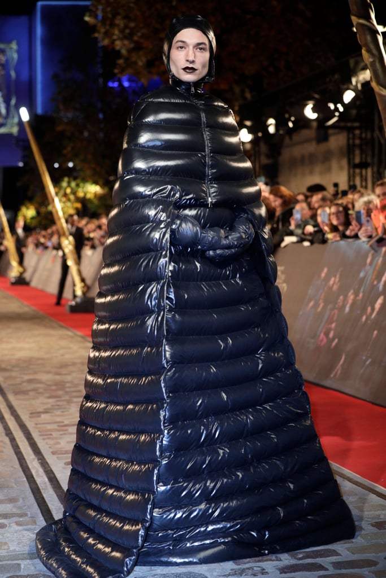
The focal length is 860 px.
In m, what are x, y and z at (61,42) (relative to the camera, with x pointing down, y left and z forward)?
(-12.81, 6.84, 44.75)

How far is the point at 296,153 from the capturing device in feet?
70.8

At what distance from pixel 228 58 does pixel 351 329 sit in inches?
397

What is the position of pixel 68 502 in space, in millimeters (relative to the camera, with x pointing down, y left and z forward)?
(1049, 610, 4227)

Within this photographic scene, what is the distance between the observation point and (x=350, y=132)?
18891 millimetres

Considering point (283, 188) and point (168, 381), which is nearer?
point (168, 381)

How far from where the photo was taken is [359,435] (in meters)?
6.16

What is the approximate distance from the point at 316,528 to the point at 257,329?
96cm

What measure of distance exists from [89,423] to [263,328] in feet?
3.15

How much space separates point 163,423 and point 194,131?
1337 millimetres

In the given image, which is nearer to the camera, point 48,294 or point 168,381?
point 168,381

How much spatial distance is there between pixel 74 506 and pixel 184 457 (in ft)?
2.50

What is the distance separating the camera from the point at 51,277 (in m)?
24.2

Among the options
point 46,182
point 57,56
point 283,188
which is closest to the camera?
point 283,188

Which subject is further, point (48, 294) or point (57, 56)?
point (57, 56)

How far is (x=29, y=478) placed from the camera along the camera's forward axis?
5.30 metres

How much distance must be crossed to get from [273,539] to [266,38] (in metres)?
13.9

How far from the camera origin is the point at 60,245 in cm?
2130

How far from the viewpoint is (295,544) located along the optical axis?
12.8 feet

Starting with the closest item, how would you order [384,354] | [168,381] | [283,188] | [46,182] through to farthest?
[168,381] → [384,354] → [283,188] → [46,182]

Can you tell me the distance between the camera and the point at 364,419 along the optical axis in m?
6.61

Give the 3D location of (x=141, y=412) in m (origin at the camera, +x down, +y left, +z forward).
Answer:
(0.54, 0.22, 3.76)

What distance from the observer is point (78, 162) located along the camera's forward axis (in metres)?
25.8
